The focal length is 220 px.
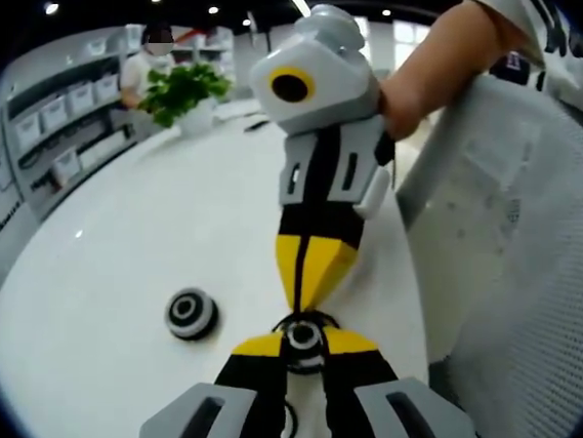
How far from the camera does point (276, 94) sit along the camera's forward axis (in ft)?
0.39

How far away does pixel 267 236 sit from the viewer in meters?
0.22

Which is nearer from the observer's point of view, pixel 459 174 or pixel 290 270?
pixel 290 270

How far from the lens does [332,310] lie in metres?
0.15

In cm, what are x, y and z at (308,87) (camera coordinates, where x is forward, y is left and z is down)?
(11.1, -0.9, -7.7)

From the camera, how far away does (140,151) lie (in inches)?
30.34

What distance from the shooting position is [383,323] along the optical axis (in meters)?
0.13

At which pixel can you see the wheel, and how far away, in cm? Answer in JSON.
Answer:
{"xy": [303, 339], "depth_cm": 12.0}

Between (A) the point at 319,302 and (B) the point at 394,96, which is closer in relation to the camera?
(A) the point at 319,302

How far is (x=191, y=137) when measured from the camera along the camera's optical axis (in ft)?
2.32

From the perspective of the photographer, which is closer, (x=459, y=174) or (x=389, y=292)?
(x=389, y=292)

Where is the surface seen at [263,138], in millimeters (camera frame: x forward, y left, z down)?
(512, 69, -198)

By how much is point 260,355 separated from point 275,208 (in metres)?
0.19

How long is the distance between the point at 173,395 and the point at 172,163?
515 mm

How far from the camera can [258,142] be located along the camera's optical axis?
0.49 meters

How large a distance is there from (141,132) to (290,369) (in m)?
2.59

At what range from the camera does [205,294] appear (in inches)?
5.94

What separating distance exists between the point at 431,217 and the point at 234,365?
25.0 centimetres

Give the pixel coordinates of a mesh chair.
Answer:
[519, 268]
